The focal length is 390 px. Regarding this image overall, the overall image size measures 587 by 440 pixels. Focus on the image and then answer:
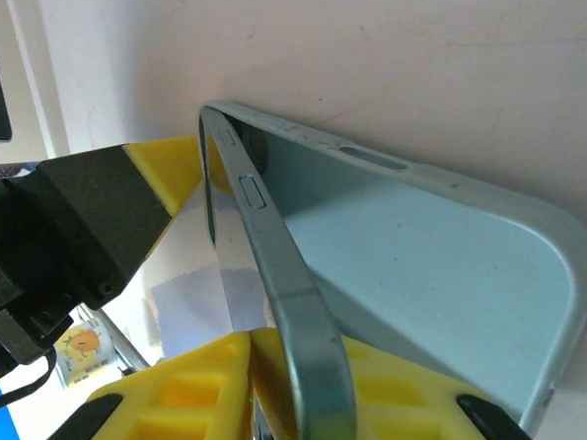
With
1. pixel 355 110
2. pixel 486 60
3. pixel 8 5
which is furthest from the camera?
pixel 8 5

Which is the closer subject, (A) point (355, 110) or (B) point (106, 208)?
(A) point (355, 110)

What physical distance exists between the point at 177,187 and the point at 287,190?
5.0cm

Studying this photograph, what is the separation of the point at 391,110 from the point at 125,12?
0.184 m

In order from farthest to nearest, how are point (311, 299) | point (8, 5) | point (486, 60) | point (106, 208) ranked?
point (8, 5)
point (106, 208)
point (486, 60)
point (311, 299)

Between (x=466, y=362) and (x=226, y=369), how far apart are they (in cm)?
7.5

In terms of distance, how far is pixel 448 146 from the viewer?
10.3 cm

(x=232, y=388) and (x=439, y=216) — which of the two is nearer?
(x=232, y=388)

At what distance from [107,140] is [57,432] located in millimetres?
284

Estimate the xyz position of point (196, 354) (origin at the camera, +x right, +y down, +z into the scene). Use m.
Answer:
(-0.020, 0.027, 0.079)

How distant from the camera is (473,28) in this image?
0.091m

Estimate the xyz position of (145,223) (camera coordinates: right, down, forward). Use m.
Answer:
(-0.062, 0.001, 0.162)

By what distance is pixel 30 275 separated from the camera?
141mm

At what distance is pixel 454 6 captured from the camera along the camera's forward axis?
3.63 inches

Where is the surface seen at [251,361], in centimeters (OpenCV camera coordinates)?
(-0.9, 2.9, 8.0)

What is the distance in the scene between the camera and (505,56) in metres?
0.088

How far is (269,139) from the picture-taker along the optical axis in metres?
0.150

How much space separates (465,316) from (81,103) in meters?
0.336

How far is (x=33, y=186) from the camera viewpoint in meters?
0.154

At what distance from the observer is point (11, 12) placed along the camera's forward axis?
41.6 cm

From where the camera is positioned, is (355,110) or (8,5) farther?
(8,5)

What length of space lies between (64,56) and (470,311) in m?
0.364

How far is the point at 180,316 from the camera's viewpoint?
0.932 feet
